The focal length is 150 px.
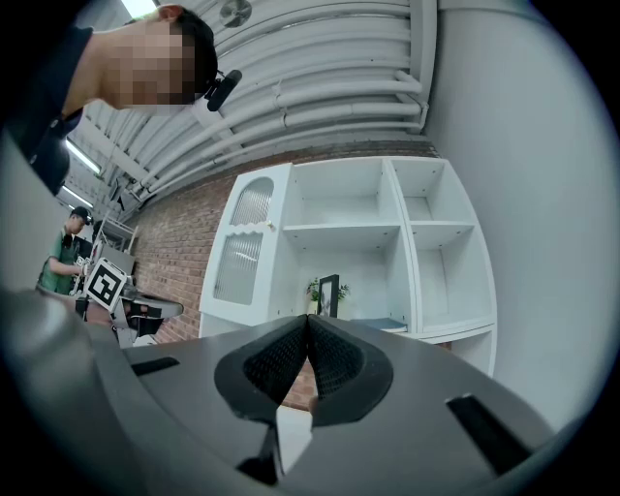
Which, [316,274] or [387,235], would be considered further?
[316,274]

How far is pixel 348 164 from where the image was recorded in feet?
1.860

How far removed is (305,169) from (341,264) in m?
0.460

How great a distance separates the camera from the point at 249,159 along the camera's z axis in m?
1.268

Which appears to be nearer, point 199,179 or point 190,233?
point 190,233

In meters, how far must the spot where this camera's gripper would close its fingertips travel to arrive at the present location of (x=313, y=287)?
0.468

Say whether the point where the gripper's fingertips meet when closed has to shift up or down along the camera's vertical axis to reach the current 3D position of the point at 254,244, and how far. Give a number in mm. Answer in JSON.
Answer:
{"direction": "up", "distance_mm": 58}

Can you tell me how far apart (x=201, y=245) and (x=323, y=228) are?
1.085 m

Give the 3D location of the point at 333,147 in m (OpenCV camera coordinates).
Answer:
(0.196, -0.806, 1.059)

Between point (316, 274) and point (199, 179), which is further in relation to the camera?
point (199, 179)

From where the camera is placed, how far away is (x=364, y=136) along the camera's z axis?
3.287 feet

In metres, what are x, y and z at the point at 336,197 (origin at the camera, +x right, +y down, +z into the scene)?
(0.143, -0.261, 0.751)

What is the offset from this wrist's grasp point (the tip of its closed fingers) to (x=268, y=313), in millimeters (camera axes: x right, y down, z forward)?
(-110, 141, 284)

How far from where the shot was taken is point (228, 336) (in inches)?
2.43

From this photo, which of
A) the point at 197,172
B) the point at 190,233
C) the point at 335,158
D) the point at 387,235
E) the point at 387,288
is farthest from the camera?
the point at 197,172

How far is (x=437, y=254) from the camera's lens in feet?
1.764

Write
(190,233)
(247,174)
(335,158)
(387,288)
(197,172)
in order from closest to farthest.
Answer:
(387,288) → (247,174) → (335,158) → (190,233) → (197,172)

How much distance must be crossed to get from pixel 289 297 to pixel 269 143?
4.112 ft

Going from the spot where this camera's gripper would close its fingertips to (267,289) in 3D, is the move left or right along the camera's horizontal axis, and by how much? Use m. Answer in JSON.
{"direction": "left", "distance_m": 0.116}

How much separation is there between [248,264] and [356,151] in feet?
3.612

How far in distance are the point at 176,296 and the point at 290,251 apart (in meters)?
1.147

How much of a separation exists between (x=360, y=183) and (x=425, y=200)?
374mm

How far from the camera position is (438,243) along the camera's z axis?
0.484 m

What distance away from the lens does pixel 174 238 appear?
1.183 metres

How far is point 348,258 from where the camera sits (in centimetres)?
64.5

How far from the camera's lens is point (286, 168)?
58.9 cm

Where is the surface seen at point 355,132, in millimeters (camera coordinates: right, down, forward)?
(369, -928, 988)
